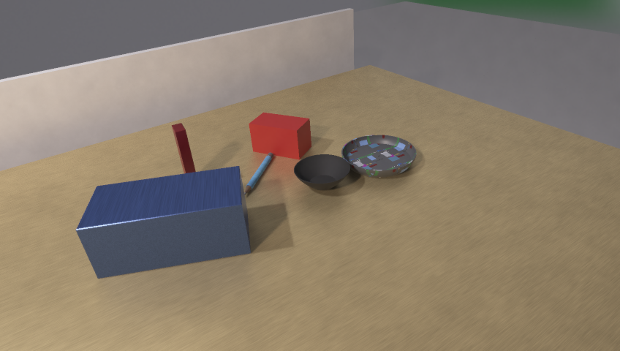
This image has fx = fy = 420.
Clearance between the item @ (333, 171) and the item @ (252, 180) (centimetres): 7cm
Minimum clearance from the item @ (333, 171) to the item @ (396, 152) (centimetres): 1cm
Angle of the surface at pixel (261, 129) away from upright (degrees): 1 degree
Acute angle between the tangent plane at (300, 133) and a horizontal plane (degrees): 90 degrees
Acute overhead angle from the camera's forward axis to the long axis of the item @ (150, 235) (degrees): 82 degrees
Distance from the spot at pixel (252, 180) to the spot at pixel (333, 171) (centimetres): 13cm
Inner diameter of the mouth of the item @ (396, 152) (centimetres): 12cm
